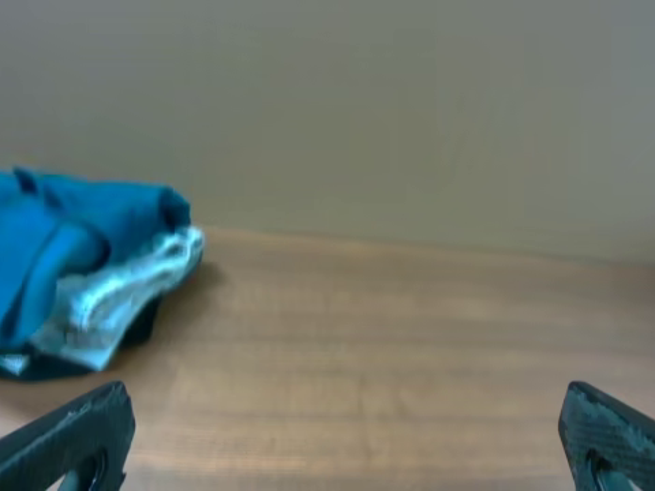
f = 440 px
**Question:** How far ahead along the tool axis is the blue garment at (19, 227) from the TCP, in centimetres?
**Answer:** 22.8

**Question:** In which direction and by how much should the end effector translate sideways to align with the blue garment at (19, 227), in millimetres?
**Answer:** 246 to the left

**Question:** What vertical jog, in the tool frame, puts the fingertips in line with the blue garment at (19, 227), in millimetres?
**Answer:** 59 down

